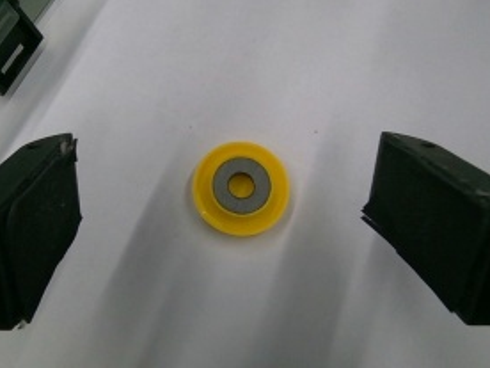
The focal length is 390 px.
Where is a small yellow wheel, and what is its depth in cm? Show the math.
Pixel: (240, 185)
Edges: (192, 189), (288, 189)
Apparent span = 288 - 192 = 96 px
Actual span: about 2.9 cm
Depth = focal length * actual span / apparent span = 390 * 2.9 / 96 = 11.8 cm
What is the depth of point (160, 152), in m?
0.131
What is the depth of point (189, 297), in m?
0.115
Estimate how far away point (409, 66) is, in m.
0.137
